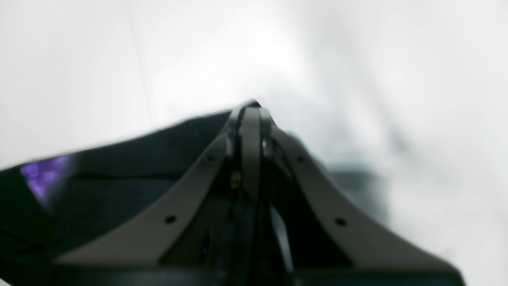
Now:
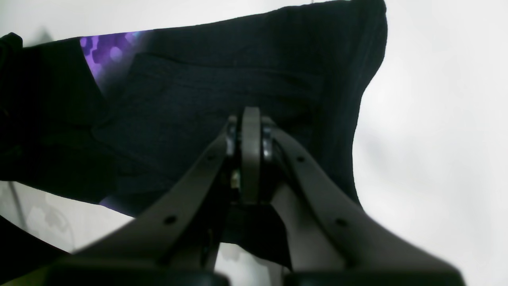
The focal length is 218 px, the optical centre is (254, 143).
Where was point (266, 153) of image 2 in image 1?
moved
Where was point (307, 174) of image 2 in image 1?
on the gripper
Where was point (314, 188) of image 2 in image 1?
on the gripper
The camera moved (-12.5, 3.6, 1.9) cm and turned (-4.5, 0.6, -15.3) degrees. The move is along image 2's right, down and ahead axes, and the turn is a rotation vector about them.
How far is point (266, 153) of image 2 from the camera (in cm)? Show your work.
Same point in image 1: it moved, so can't triangulate
Depth by eye: about 9.5 cm
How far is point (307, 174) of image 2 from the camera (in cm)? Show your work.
Same point in image 1: it moves with the camera, so can't triangulate
Depth by eye: about 7.7 cm
